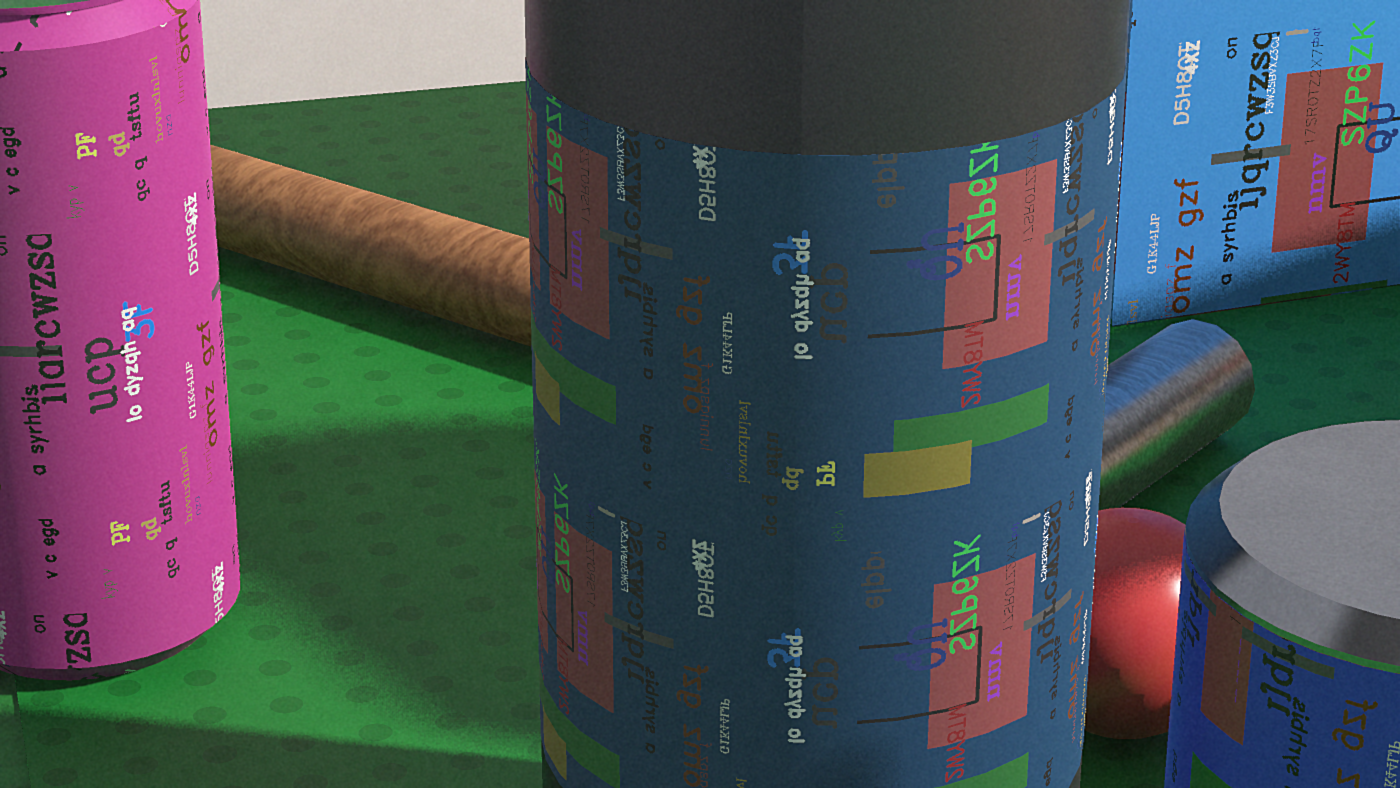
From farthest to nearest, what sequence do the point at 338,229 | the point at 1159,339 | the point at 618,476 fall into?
the point at 338,229, the point at 1159,339, the point at 618,476

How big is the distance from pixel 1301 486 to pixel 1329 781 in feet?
0.138

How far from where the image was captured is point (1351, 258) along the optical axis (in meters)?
0.757

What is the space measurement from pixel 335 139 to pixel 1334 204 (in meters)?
0.287

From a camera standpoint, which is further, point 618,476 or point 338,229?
point 338,229

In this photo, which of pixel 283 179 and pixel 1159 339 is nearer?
pixel 1159 339

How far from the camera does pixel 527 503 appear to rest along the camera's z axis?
25.74 inches

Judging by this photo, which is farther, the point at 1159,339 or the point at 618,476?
the point at 1159,339

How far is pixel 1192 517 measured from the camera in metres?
0.387

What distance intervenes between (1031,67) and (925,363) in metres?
0.044

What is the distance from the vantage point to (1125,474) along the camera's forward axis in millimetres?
634

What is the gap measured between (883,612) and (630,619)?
0.126 feet

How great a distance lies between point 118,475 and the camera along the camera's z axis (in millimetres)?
563

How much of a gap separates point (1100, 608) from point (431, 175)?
0.344m

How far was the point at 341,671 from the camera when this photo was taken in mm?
588

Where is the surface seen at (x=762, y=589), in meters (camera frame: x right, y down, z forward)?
(0.009, 0.028, 0.433)

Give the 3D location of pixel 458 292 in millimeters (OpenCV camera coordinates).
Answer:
(-58, -24, 724)

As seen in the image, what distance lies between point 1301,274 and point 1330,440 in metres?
0.361

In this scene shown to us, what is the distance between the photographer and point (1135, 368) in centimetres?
65.5

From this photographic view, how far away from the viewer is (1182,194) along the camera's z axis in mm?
732

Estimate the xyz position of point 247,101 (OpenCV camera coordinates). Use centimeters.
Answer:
(-16.4, -10.6, 109.2)

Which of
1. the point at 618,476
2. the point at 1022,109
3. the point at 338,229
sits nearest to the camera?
the point at 1022,109

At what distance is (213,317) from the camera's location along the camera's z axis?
574 mm
